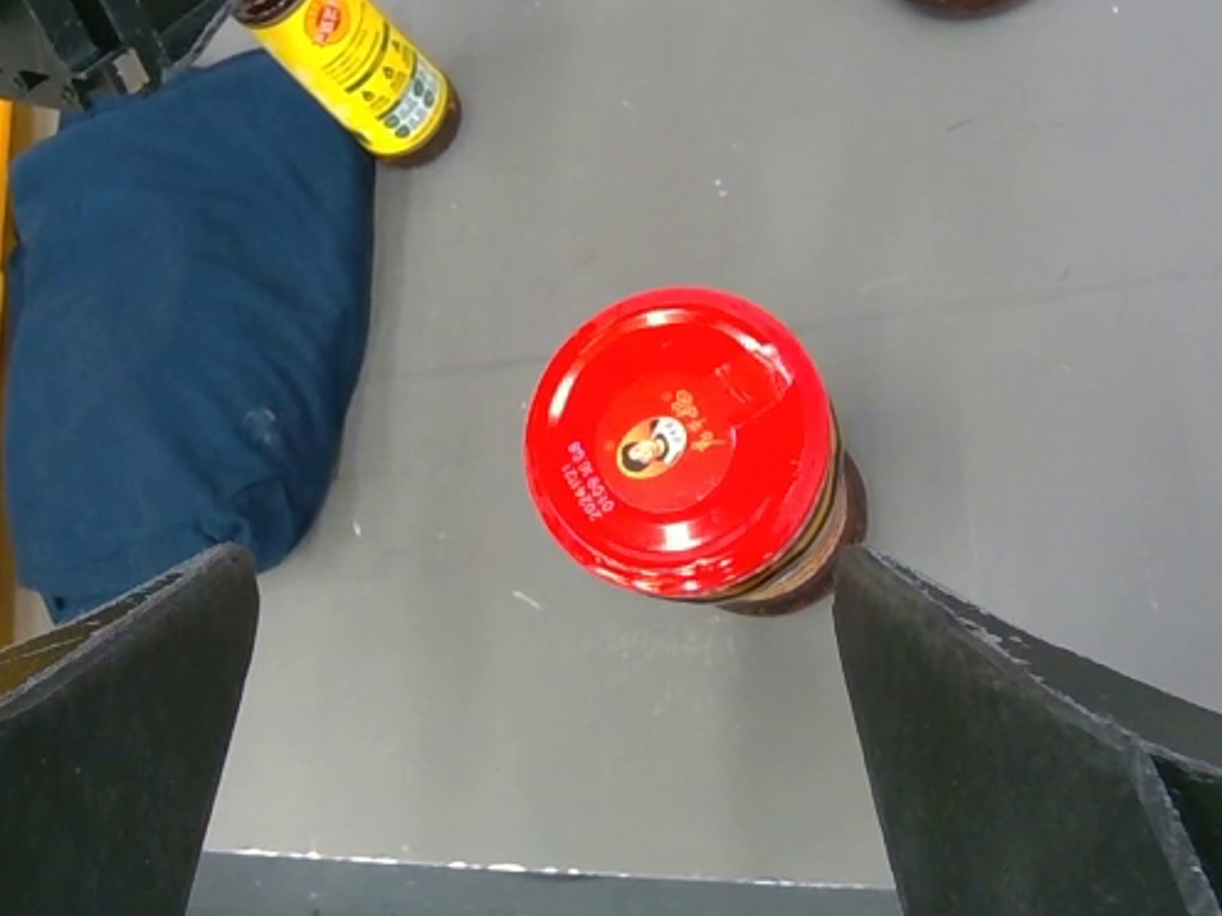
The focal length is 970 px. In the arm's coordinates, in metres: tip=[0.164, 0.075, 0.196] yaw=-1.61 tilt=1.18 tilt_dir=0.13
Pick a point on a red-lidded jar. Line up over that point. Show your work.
Red-lidded jar: at (692, 470)
Spot straight below the gripper: (646, 602)
Gap right in the picture ≈ 0.012 m
Gap up in the picture ≈ 0.026 m
Picture right, in the arm's axes = (cos(yaw), sin(yaw)) = (cos(-1.61), sin(-1.61)) = (-0.039, -0.999)
Picture up, in the arm's axes = (-sin(yaw), cos(yaw)) = (0.999, -0.039)
Move = gap right · picture right + gap up · picture up = 0.012 · (-0.039, -0.999) + 0.026 · (0.999, -0.039) = (0.026, -0.013) m
New position = tip + move = (0.164, 0.075) + (0.026, -0.013) = (0.190, 0.062) m
Distance to move = √(0.026² + (-0.013)²) = 0.029 m
Lined up before the move (within 0.02 m)? 0.029 ≥ 0.02, so no
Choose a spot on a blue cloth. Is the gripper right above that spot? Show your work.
Blue cloth: at (191, 260)
Spot straight below the gripper: (646, 602)
Gap right in the picture ≈ -0.211 m
Gap up in the picture ≈ 0.151 m
Picture right, in the arm's axes = (cos(yaw), sin(yaw)) = (cos(-1.61), sin(-1.61)) = (-0.039, -0.999)
Picture up, in the arm's axes = (-sin(yaw), cos(yaw)) = (0.999, -0.039)
Move = gap right · picture right + gap up · picture up = -0.211 · (-0.039, -0.999) + 0.151 · (0.999, -0.039) = (0.159, 0.205) m
New position = tip + move = (0.164, 0.075) + (0.159, 0.205) = (0.323, 0.280) m
Distance to move = √(0.159² + 0.205²) = 0.259 m
Lined up (within 0.02 m)? 0.259 ≥ 0.02, so no
